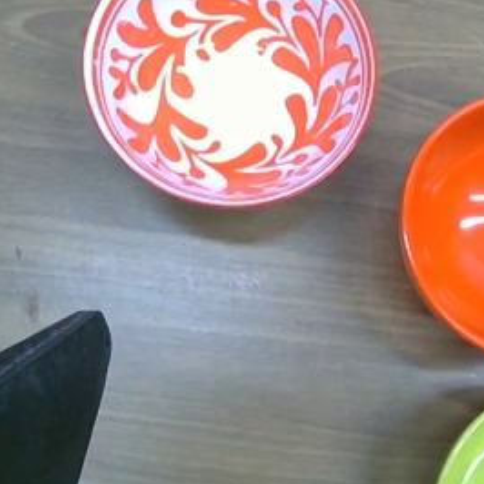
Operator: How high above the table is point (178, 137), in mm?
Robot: about 18 mm
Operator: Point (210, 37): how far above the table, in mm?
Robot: about 20 mm
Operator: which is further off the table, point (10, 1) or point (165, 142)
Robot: point (165, 142)
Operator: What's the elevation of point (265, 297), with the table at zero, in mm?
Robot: about 0 mm
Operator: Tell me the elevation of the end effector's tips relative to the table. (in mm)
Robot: about 175 mm
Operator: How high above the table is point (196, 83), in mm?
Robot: about 15 mm
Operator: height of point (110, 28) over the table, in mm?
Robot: about 50 mm
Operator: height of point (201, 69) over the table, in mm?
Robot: about 16 mm
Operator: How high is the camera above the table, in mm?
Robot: about 325 mm
